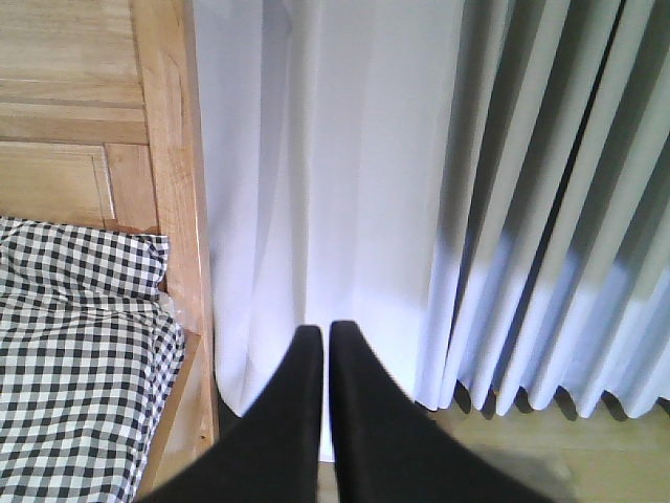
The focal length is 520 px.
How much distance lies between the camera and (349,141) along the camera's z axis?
841mm

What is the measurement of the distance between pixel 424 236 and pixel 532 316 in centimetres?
38.1

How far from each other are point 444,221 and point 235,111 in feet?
1.46

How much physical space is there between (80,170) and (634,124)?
93.5cm

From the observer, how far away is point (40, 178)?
2.540ft

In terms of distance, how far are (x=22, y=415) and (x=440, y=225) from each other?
2.397ft

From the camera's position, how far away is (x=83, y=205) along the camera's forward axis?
2.608 feet

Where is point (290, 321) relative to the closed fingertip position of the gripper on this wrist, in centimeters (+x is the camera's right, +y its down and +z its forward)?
(-6.2, 13.4, 83.3)

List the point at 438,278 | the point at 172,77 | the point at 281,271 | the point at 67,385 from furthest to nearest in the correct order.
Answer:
1. the point at 438,278
2. the point at 281,271
3. the point at 172,77
4. the point at 67,385

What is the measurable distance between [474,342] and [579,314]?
22.9cm

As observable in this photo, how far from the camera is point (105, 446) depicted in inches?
22.48

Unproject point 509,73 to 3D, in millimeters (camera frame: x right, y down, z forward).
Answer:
(318, -271, 910)

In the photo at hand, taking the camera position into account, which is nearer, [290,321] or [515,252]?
[290,321]

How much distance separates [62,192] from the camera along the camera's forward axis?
2.572 ft

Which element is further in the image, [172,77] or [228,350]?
[228,350]

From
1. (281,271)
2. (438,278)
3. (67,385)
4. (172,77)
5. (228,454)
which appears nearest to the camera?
(228,454)

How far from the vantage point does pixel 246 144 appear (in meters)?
0.87

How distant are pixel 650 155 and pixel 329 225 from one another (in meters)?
0.61

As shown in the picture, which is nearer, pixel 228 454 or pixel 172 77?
pixel 228 454

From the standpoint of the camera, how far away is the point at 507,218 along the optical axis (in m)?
1.06

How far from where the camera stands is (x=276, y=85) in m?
0.83

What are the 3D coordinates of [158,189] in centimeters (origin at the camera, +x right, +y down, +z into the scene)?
(-24.4, -6.2, 77.0)

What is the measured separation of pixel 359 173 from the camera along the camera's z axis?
2.853ft

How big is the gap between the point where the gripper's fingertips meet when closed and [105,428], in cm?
55.8

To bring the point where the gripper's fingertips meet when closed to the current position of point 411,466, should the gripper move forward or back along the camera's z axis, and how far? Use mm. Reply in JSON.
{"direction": "back", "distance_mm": 54}

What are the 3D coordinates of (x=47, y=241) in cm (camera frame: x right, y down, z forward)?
(-40.4, 1.5, 77.0)

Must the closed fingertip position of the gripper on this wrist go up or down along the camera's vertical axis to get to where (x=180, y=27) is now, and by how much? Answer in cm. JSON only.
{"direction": "up", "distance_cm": 28.8}
